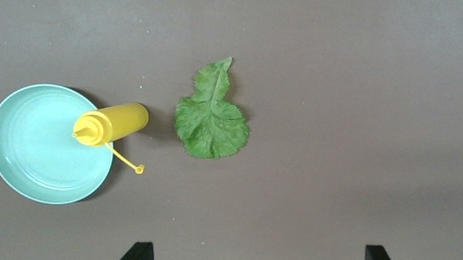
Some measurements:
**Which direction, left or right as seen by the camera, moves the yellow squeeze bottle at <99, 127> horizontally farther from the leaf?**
Left.

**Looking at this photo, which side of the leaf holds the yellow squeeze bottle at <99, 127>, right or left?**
Left.

